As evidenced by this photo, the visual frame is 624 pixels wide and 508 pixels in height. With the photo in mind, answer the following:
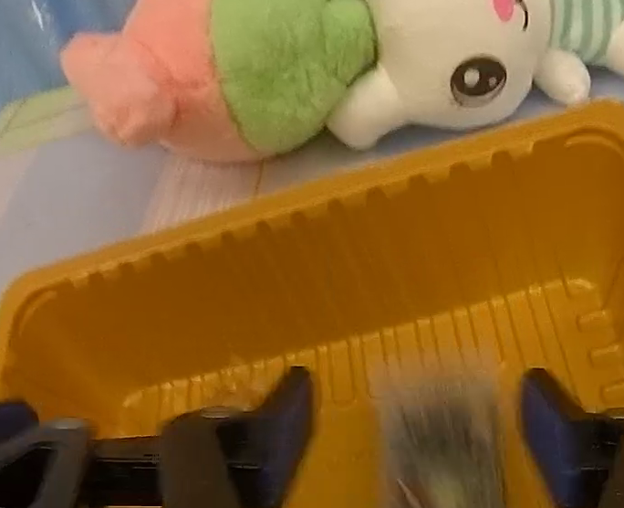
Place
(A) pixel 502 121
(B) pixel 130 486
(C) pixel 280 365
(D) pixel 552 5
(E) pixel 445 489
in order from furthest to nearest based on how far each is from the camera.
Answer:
(A) pixel 502 121 → (D) pixel 552 5 → (C) pixel 280 365 → (E) pixel 445 489 → (B) pixel 130 486

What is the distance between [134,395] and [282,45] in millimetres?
181

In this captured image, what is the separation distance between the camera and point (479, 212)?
0.246 meters

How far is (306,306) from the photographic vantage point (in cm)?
27.6

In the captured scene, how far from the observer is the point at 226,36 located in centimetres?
32.3

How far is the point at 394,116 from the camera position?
348 millimetres

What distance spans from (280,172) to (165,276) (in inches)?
5.64

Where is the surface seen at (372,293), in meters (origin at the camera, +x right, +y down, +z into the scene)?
(0.024, 0.016, 0.271)

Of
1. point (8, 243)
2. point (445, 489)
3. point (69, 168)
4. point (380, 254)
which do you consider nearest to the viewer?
point (445, 489)

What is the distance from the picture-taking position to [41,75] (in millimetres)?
659

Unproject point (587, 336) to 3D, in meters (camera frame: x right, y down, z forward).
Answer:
(0.104, 0.033, 0.245)

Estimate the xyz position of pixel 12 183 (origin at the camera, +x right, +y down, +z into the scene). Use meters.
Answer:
(-0.246, -0.054, 0.517)

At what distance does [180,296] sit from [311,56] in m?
0.138

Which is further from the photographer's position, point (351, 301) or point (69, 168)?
point (69, 168)

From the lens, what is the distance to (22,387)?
0.264 meters

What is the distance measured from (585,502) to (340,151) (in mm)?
313

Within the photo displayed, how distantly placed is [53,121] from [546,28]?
0.427 m

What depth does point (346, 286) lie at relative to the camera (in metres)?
0.270

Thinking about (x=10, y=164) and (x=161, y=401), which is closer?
(x=161, y=401)

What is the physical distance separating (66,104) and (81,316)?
356mm

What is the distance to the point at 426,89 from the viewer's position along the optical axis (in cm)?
33.1

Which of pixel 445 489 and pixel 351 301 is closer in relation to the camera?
pixel 445 489

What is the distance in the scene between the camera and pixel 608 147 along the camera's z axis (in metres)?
0.219
